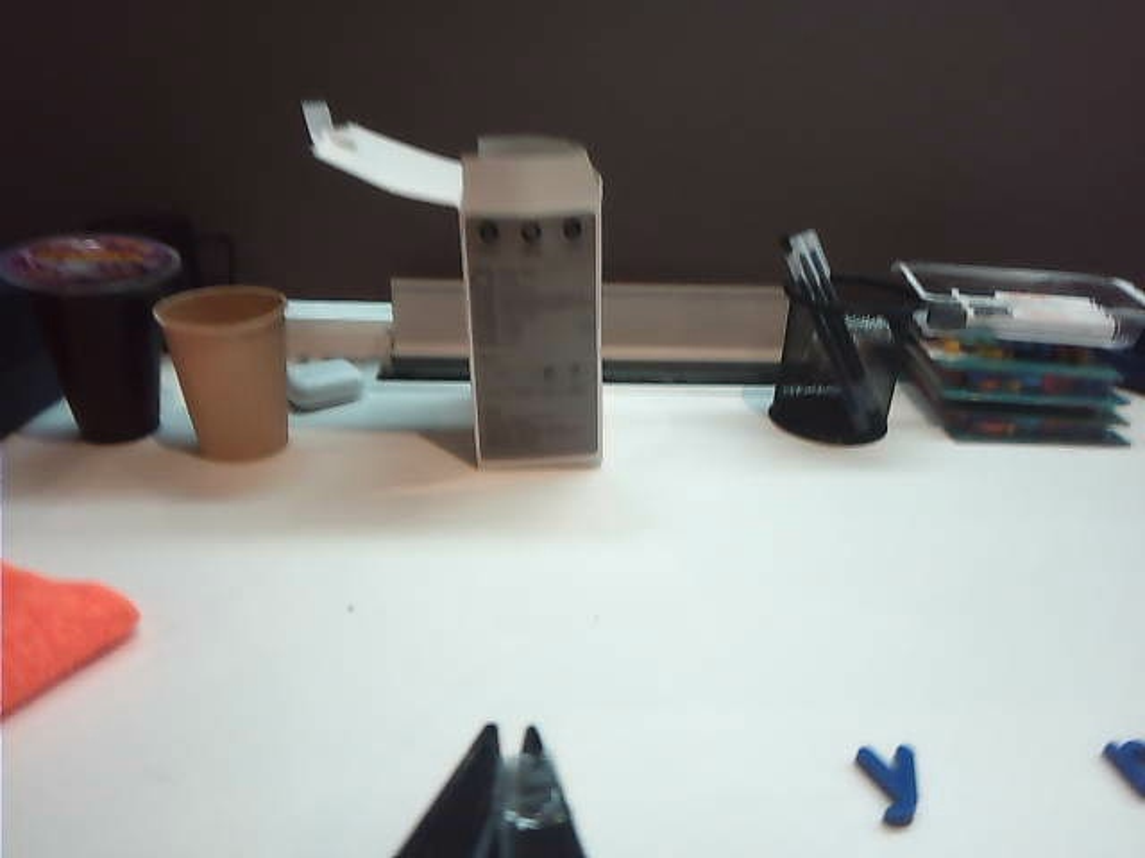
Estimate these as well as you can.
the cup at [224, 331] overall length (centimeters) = 11.2
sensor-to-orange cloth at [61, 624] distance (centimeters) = 34.2
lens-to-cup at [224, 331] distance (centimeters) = 46.4
